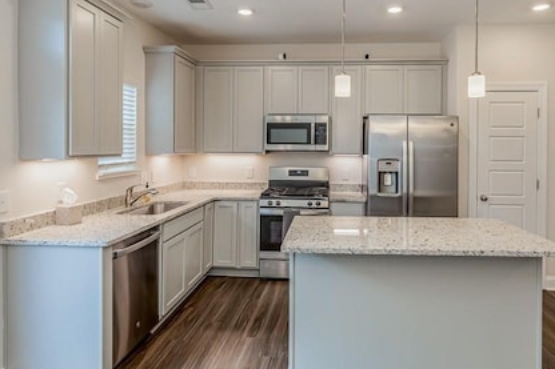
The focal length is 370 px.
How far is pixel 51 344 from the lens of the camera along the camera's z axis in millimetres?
2497

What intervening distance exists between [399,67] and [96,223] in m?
3.53

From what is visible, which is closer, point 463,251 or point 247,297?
point 463,251

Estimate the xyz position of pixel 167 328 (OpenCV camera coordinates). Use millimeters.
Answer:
(-902, 1195, 3338)

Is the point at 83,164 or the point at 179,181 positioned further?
the point at 179,181

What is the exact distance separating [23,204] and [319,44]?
11.9 feet

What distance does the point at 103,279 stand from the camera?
2414 millimetres

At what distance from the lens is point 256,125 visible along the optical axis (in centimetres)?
462

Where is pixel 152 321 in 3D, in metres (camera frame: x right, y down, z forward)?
(-0.95, 1.06, 3.10)

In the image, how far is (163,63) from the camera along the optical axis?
409 centimetres

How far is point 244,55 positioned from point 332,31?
131cm

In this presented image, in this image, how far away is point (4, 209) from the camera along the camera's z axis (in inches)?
96.9

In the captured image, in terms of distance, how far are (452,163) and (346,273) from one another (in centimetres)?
208

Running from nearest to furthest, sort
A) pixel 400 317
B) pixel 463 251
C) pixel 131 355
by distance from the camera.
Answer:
pixel 463 251 < pixel 400 317 < pixel 131 355

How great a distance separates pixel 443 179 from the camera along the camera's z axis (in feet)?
12.3

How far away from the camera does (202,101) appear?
15.4ft

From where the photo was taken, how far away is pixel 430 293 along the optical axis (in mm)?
2336

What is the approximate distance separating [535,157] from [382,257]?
2618mm

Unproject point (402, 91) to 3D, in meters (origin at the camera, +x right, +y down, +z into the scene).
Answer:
(1.53, -1.14, 4.24)

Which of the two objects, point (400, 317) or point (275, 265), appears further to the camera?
point (275, 265)

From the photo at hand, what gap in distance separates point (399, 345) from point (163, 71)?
350 centimetres

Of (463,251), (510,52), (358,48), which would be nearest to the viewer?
(463,251)

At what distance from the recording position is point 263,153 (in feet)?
15.5
